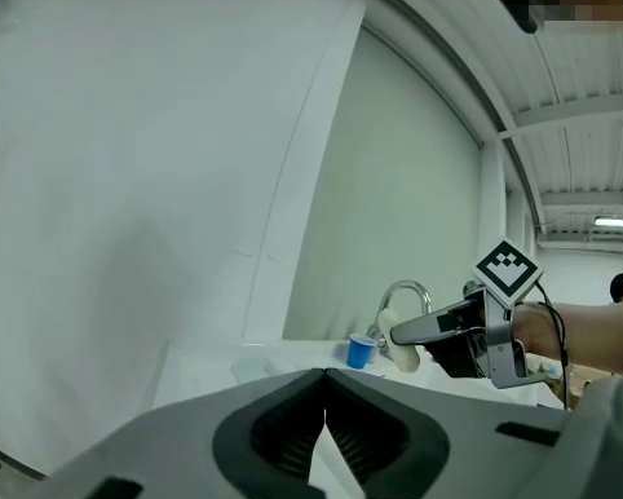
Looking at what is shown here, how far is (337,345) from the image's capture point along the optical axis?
19.72 inches

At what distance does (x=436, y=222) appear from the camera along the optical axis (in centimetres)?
98.5

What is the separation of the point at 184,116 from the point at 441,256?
1.272m

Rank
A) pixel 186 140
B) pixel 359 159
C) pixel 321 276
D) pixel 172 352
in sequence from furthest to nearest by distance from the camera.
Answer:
pixel 359 159 > pixel 321 276 > pixel 186 140 > pixel 172 352

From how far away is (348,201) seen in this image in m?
0.722

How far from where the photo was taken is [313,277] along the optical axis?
64.9 centimetres

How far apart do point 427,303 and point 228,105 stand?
0.679 metres

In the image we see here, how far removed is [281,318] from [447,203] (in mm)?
1198

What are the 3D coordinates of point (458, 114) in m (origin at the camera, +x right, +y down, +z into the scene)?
(1.183, -1.168, 1.231)

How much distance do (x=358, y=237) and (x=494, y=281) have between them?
1.910ft

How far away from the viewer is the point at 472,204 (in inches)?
49.32

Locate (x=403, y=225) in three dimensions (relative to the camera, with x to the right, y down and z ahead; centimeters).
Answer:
(42.7, -11.8, 85.4)

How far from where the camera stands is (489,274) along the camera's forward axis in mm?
168

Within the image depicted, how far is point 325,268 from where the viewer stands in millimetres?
671

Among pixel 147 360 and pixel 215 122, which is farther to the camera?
pixel 215 122

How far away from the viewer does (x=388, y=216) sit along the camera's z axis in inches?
31.93

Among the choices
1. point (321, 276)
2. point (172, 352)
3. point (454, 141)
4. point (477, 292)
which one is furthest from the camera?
point (454, 141)

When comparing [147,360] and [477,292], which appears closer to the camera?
[477,292]

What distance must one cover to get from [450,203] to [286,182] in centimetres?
113.1

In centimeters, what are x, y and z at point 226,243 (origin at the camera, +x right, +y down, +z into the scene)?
(-18.0, -1.5, 40.2)

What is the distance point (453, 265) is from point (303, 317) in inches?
41.46

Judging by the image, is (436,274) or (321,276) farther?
(436,274)

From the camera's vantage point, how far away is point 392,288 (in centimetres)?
51.2
